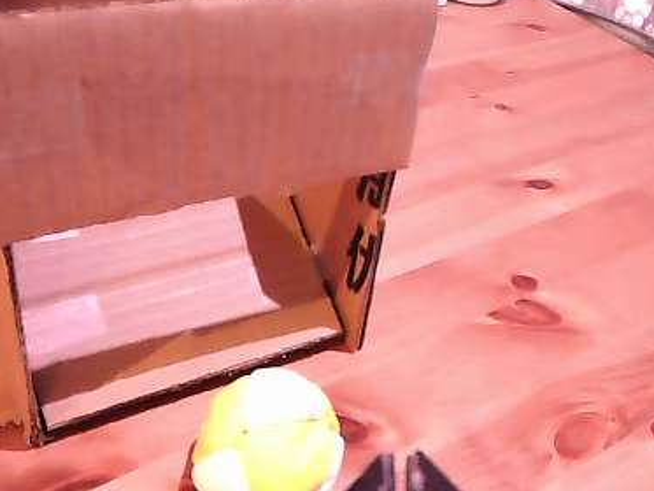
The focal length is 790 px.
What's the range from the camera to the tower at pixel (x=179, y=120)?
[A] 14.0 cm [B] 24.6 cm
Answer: B
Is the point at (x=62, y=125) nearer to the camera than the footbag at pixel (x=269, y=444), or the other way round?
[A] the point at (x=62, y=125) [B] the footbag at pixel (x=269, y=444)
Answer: A
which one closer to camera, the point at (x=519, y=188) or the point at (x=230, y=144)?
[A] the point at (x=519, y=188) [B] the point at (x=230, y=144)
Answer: B
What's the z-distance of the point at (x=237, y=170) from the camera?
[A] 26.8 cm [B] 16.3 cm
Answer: A
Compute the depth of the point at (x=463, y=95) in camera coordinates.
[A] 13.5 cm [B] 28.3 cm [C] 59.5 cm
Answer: C
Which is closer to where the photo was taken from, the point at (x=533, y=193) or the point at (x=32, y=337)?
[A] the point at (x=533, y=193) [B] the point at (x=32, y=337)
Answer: B
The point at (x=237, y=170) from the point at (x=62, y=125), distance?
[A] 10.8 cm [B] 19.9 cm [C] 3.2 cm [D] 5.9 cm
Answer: D
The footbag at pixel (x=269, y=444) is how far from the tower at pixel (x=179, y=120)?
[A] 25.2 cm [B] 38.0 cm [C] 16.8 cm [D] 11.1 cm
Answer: D
